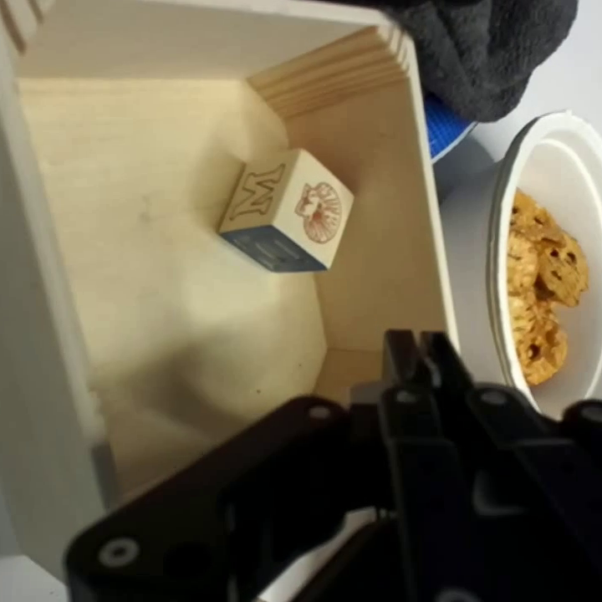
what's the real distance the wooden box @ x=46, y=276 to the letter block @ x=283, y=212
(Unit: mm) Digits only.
93
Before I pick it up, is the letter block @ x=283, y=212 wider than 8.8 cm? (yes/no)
No
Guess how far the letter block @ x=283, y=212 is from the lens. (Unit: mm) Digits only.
193
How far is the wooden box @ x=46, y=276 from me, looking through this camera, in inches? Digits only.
4.5
